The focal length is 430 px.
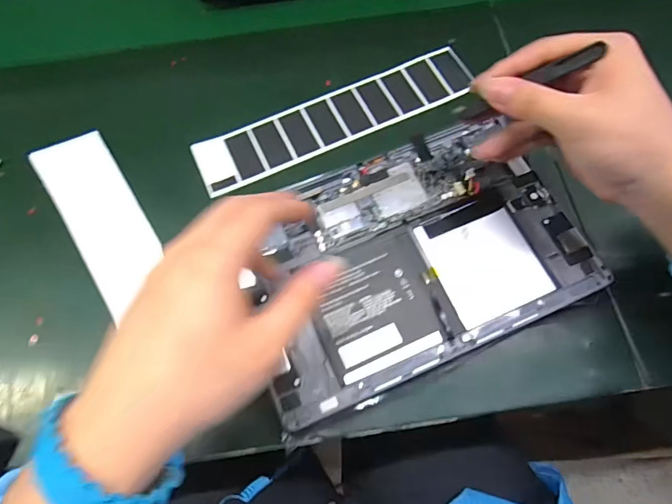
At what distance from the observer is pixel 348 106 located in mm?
406

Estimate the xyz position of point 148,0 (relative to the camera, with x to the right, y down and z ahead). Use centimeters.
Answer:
(-23.0, -31.0, 53.2)

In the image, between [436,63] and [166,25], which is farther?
[166,25]

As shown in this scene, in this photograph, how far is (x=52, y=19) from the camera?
515 millimetres

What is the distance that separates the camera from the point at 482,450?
459mm

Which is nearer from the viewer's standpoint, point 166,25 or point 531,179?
point 531,179

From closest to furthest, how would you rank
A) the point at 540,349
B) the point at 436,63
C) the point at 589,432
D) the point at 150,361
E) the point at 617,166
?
the point at 150,361, the point at 617,166, the point at 540,349, the point at 436,63, the point at 589,432

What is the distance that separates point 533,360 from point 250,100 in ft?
1.238

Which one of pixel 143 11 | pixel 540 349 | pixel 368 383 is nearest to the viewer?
pixel 368 383

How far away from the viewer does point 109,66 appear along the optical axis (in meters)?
0.426

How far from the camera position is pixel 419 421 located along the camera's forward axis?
30.7 centimetres

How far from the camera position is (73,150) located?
38.3cm

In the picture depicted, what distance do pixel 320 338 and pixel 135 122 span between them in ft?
1.017

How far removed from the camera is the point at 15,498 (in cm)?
18.9

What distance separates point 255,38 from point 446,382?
1.283 feet

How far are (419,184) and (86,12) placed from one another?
470mm

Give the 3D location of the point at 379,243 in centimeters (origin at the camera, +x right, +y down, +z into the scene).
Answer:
(3.3, -0.6, 33.0)

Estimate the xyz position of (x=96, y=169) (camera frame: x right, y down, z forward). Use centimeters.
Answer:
(-21.1, -7.2, 38.1)

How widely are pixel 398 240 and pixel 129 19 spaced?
0.461 meters

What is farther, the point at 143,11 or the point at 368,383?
the point at 143,11

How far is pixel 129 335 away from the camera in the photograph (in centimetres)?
18.9

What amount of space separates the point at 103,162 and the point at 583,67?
37.6 cm

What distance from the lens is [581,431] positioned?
2.411 feet
